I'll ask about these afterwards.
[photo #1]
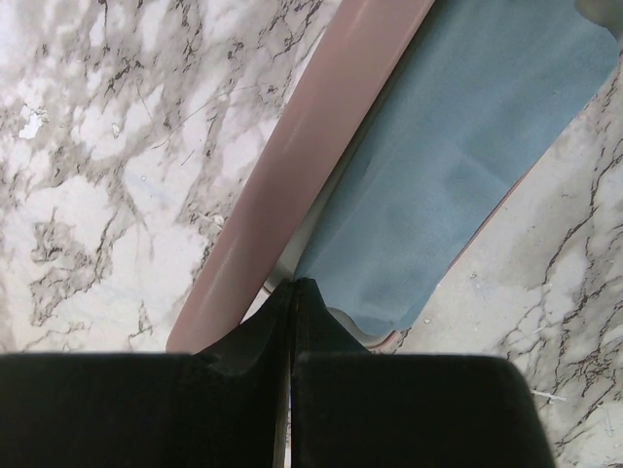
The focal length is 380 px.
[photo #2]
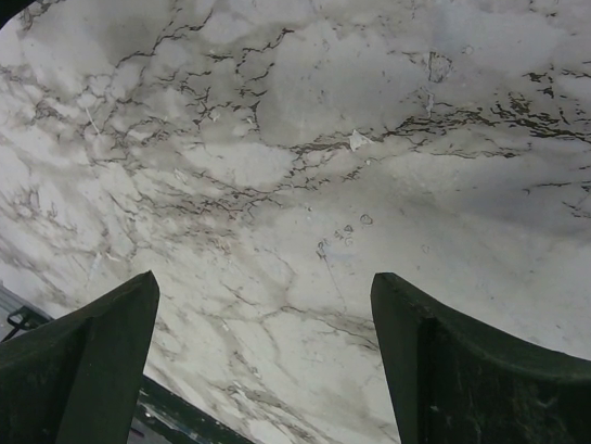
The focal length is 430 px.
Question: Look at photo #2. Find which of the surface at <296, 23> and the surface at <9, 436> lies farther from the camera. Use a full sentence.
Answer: Depth comparison of the surface at <296, 23> and the surface at <9, 436>: the farther is the surface at <296, 23>.

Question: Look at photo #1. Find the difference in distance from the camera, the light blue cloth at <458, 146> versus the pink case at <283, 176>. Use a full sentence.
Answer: Compared with the pink case at <283, 176>, the light blue cloth at <458, 146> is farther from the lens by 3.8 cm.

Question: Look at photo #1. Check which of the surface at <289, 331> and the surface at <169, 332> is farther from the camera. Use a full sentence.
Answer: Seen from the camera, of the surface at <289, 331> and the surface at <169, 332> the further one is the surface at <169, 332>.

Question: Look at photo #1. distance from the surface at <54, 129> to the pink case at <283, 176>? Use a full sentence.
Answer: A string stretched from the surface at <54, 129> to the pink case at <283, 176> would measure 13.9 cm.

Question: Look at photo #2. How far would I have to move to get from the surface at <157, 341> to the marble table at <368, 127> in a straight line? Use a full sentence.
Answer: Measured in 3D, the distance from the surface at <157, 341> to the marble table at <368, 127> is 32.3 cm.

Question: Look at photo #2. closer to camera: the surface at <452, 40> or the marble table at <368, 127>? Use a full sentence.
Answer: Of the surface at <452, 40> and the marble table at <368, 127>, the one in front from the camera's view is the surface at <452, 40>.

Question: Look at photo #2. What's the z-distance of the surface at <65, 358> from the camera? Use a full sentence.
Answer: The distance between the lens and the surface at <65, 358> is 8.3 cm.

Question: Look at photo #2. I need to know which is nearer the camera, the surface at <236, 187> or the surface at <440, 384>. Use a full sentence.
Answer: Looking at the surface at <236, 187> and the surface at <440, 384>, the camera sits closer to the surface at <440, 384>.

